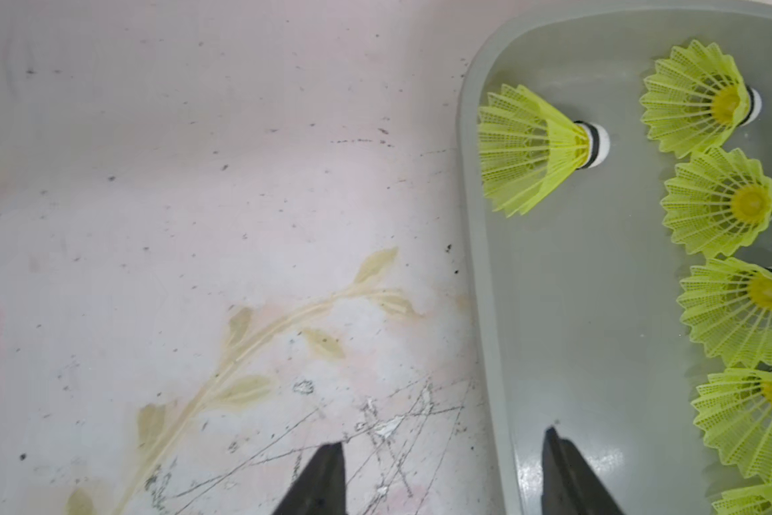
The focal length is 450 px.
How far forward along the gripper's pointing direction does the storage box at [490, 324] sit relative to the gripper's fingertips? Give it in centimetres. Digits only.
9.5
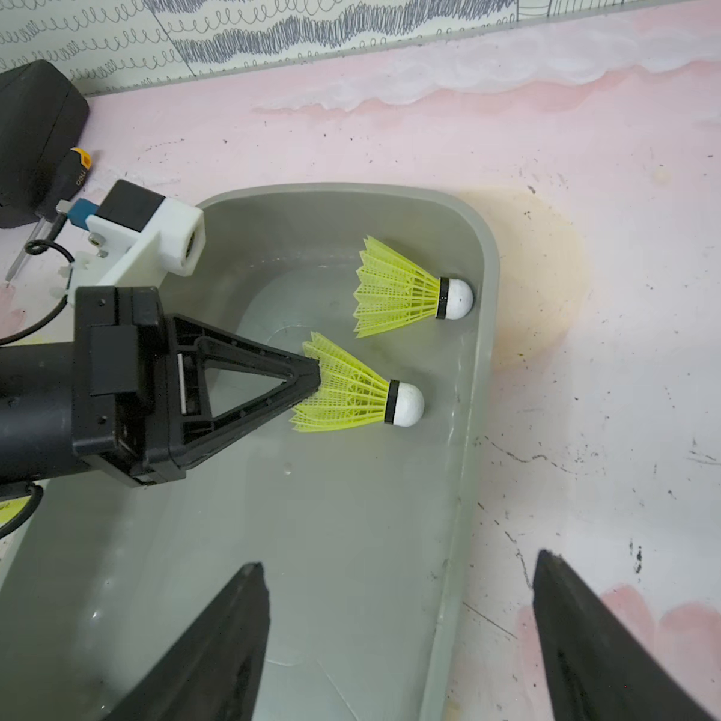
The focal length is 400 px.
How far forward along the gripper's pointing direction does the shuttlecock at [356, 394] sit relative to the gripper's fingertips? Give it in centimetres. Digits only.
14.5
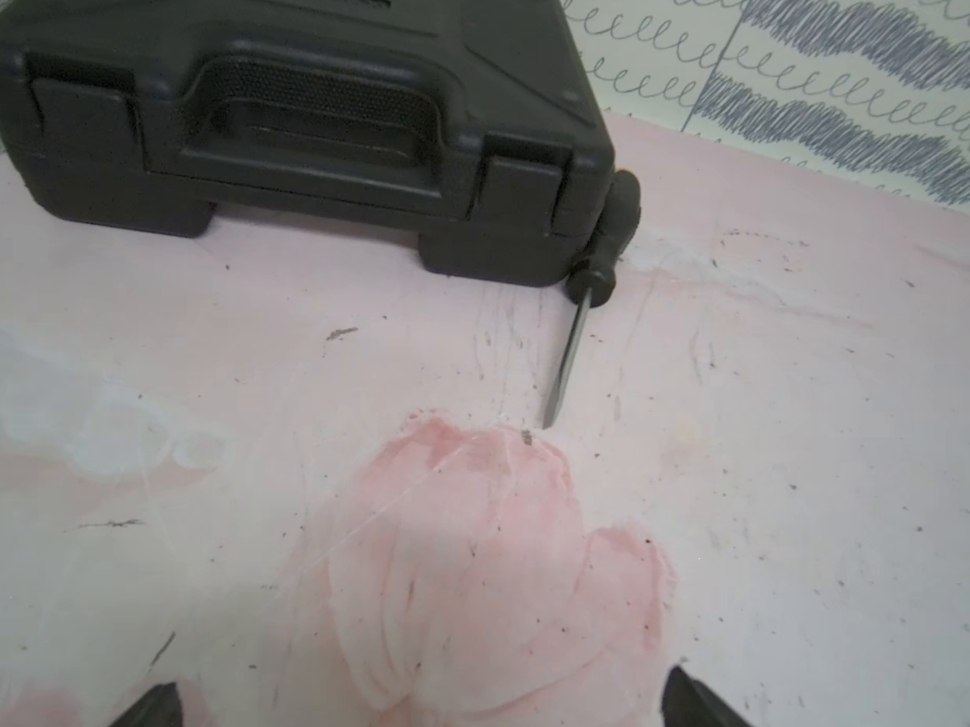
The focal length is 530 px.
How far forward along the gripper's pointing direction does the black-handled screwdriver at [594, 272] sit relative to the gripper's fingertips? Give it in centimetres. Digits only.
17.1
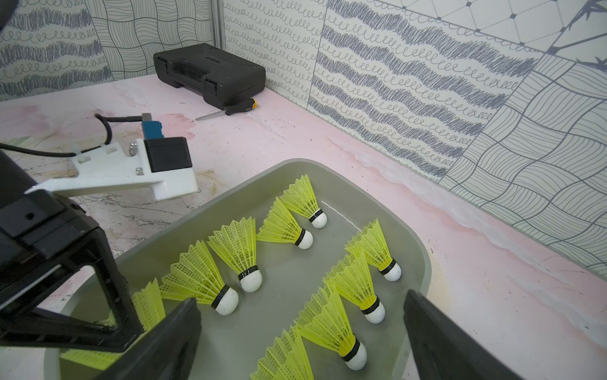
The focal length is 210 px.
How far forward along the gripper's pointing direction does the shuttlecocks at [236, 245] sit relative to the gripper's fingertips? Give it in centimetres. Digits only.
13.8
